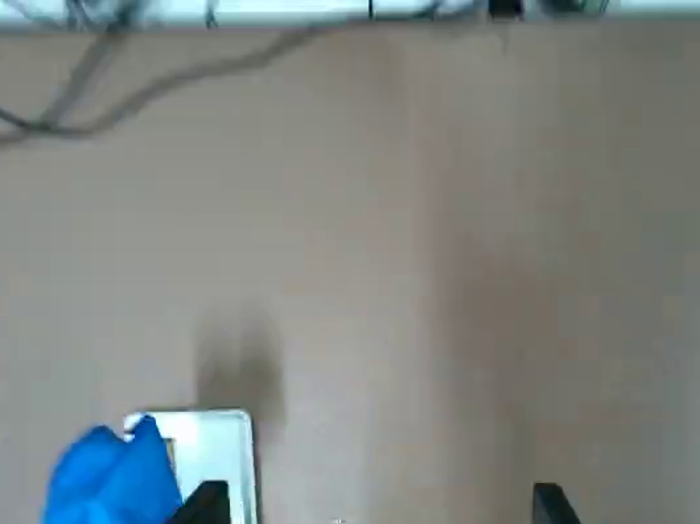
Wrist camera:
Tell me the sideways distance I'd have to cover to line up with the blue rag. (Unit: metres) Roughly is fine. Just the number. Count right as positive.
-0.16
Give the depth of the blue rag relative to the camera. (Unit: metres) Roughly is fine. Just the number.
0.29
